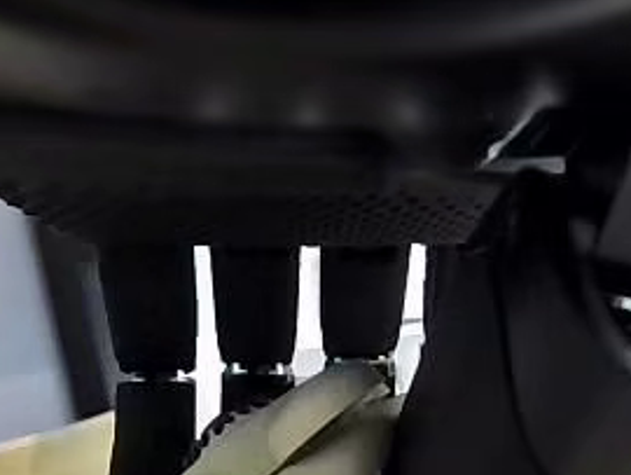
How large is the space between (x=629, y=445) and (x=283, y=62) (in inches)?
1.46

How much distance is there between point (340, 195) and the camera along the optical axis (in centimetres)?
7.0

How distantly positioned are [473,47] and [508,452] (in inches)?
1.21

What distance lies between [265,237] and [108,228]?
0.018 metres

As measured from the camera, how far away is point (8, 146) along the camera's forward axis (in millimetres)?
63

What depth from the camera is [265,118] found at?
5.8 centimetres

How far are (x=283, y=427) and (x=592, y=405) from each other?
0.162 feet

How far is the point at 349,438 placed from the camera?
0.282ft

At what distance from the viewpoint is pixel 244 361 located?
0.506 feet

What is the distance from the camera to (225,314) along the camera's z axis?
15.2 centimetres

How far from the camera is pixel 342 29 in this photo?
0.169ft

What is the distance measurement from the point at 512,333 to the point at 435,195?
0.018m

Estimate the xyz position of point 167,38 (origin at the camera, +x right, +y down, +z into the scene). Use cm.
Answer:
(-1.0, -1.4, 5.4)

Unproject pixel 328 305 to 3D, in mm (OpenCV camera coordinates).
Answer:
(3, 14, 147)

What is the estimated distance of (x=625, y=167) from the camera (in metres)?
0.052

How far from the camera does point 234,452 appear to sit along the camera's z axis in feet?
0.299

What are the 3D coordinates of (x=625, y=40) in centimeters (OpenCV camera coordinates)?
(2.1, -1.3, 5.0)
